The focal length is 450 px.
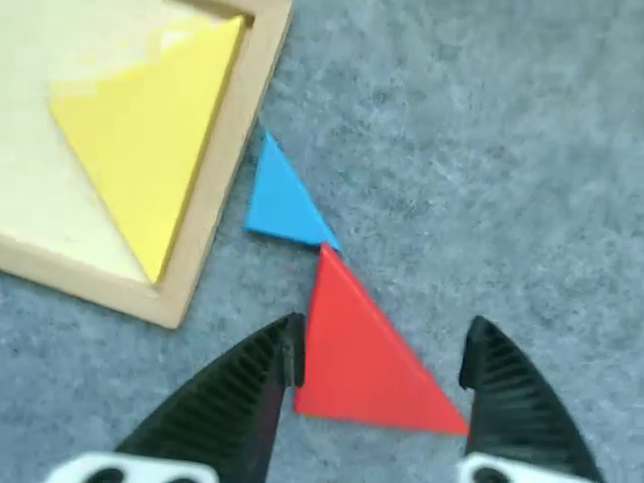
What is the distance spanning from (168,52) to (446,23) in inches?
3.48

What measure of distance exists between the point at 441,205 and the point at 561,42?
0.212ft

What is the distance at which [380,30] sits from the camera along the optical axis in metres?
0.148

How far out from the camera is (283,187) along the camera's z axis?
149 millimetres

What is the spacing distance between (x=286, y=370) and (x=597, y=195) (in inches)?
4.80

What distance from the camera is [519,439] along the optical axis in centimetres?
8.1

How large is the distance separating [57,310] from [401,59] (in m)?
0.151

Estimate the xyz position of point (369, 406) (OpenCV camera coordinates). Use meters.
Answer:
(0.013, 0.060, 0.166)

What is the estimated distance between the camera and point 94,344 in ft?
0.557

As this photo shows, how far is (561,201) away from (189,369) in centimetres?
14.8

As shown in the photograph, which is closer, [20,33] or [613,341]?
[20,33]

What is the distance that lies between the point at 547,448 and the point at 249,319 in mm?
112

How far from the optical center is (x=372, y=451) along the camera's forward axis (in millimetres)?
180

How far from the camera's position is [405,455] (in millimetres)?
180

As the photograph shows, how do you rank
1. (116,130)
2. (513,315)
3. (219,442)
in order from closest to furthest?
(219,442) < (116,130) < (513,315)

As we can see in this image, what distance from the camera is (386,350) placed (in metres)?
0.161

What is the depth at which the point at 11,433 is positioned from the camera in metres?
0.178

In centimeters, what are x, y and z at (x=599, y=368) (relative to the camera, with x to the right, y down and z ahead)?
(10.0, 4.7, 17.1)

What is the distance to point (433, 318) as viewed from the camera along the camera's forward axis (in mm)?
167

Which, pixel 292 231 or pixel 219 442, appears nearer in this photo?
pixel 219 442

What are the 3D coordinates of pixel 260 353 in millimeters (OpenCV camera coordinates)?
(-17, 26, 107)

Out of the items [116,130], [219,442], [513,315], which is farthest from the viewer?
[513,315]

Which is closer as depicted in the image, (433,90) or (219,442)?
(219,442)
